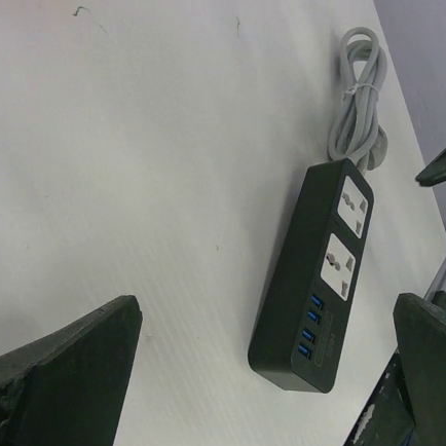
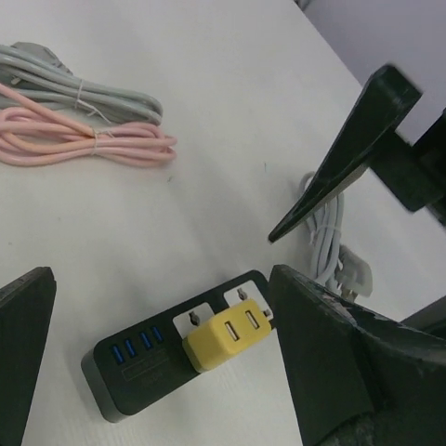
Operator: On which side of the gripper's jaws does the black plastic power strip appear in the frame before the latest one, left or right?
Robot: right
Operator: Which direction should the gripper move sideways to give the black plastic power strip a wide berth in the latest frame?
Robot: right
